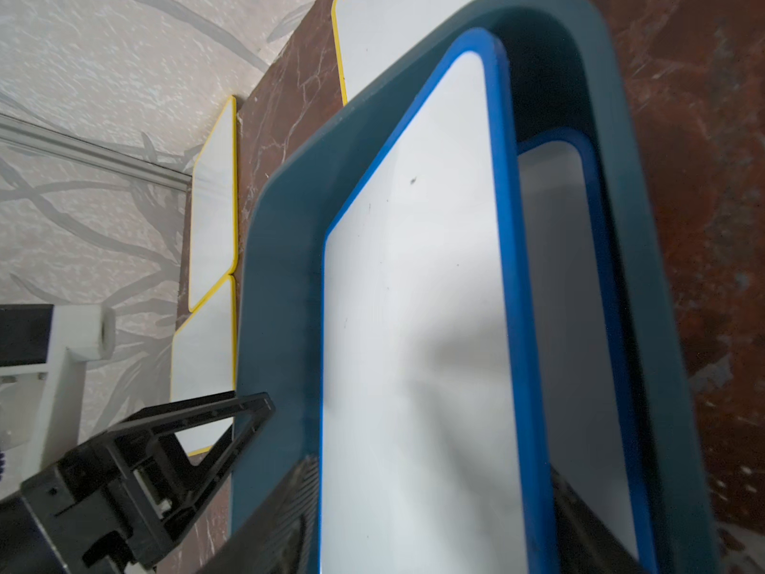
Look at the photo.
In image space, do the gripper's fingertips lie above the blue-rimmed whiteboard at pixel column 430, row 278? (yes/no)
No
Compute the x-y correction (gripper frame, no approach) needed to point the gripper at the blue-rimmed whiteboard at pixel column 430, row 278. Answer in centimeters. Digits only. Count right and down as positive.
0.4, -3.7
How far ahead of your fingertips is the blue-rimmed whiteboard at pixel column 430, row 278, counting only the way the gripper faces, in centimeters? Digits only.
4.8
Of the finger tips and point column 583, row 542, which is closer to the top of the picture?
The finger tips
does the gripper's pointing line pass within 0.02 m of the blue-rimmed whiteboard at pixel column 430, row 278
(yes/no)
No
